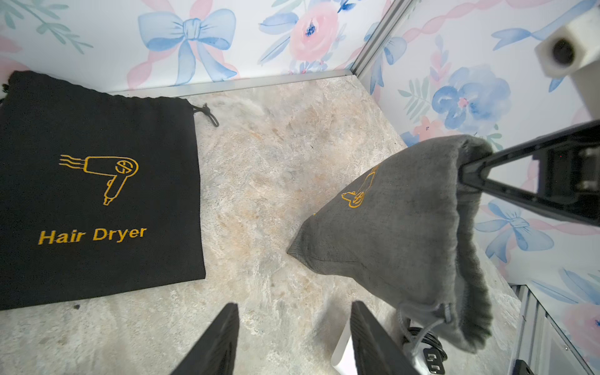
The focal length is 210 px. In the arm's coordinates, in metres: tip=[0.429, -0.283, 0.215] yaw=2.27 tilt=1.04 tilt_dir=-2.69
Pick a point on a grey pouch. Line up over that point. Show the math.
Grey pouch: at (390, 235)
Going straight down, the gripper lands at: (232, 315)
Offset right in the picture ≈ 0.107 m
Offset up in the picture ≈ 0.057 m
Picture right, in the arm's axes = (cos(yaw), sin(yaw)) = (cos(2.27), sin(2.27)) = (-0.644, 0.765)
Picture up, in the arm's axes = (-sin(yaw), cos(yaw)) = (-0.765, -0.644)
Move = offset right · picture right + offset up · picture up = 0.107 · (-0.644, 0.765) + 0.057 · (-0.765, -0.644) = (-0.113, 0.045) m
Target = tip + move = (0.429, -0.283) + (-0.113, 0.045) = (0.316, -0.238) m
Length of the move = √((-0.113)² + 0.045²) = 0.122 m
Lined up before moving (within 0.02 m)? 0.122 ≥ 0.02, so no
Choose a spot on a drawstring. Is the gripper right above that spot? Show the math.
Drawstring: at (205, 110)
Going straight down, the gripper lands at: (232, 315)
Offset right in the picture ≈ -0.086 m
Offset up in the picture ≈ 0.278 m
Picture right, in the arm's axes = (cos(yaw), sin(yaw)) = (cos(2.27), sin(2.27)) = (-0.644, 0.765)
Picture up, in the arm's axes = (-sin(yaw), cos(yaw)) = (-0.765, -0.644)
Move = offset right · picture right + offset up · picture up = -0.086 · (-0.644, 0.765) + 0.278 · (-0.765, -0.644) = (-0.157, -0.245) m
Target = tip + move = (0.429, -0.283) + (-0.157, -0.245) = (0.272, -0.528) m
Length of the move = √((-0.157)² + (-0.245)²) = 0.291 m
Lined up (within 0.02 m)? 0.291 ≥ 0.02, so no
